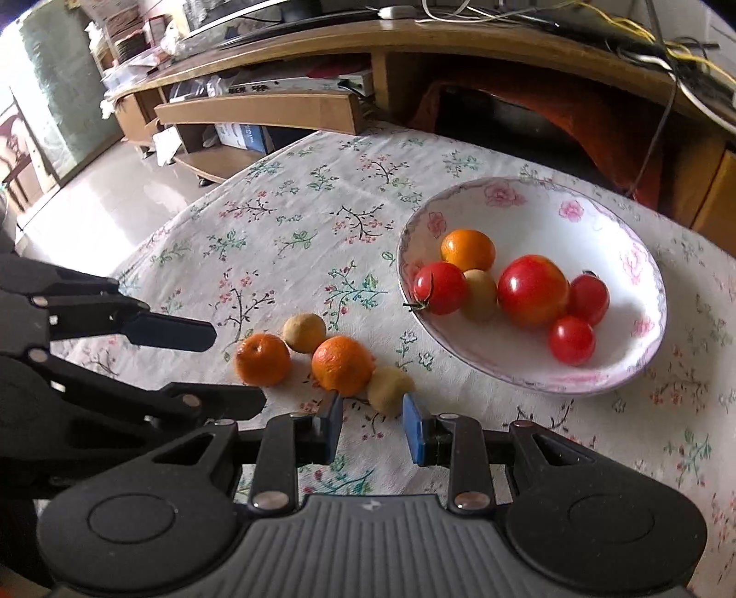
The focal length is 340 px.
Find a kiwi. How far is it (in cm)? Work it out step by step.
Position in the image: (388, 388)
Opposite edges: (375, 410), (400, 369)
Apparent size = √((400 − 375)² + (410 − 369)²) = 48 px
True size ≈ 2.5 cm
Depth = focal length × true size ÷ apparent size = 340 × 2.5 ÷ 48 = 17.7 cm
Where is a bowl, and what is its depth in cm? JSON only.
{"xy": [643, 340], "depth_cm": 15.2}
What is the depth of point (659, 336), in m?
0.143
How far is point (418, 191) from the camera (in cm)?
30.1
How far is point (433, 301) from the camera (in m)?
0.174
